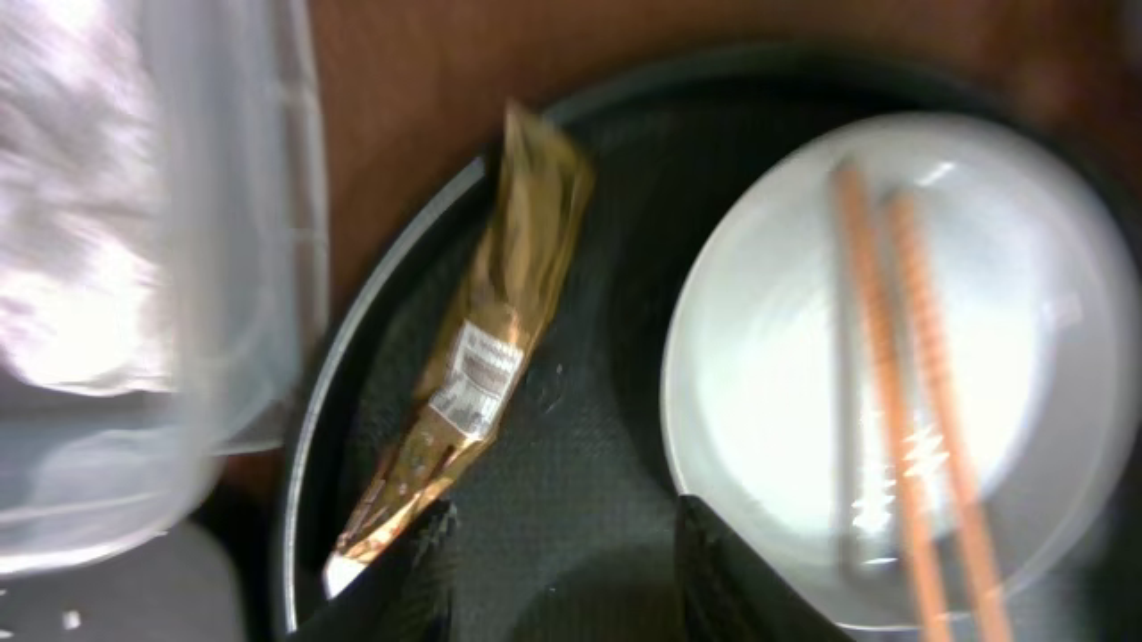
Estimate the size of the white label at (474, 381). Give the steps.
Actual span ≈ 2.9 cm
Endpoints: (453, 423), (496, 339)
Span in pixels = √((496 - 453)² + (423 - 339)²) = 94 px
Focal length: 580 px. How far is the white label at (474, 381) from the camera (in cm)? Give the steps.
Distance from the camera = focal length × actual span / span in pixels = 580 × 2.9 / 94 = 17.9 cm
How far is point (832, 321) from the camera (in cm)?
22.5
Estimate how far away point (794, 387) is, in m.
0.224
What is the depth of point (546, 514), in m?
0.216
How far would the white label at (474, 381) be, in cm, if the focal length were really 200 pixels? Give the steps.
Distance from the camera = focal length × actual span / span in pixels = 200 × 2.9 / 94 = 6.2 cm
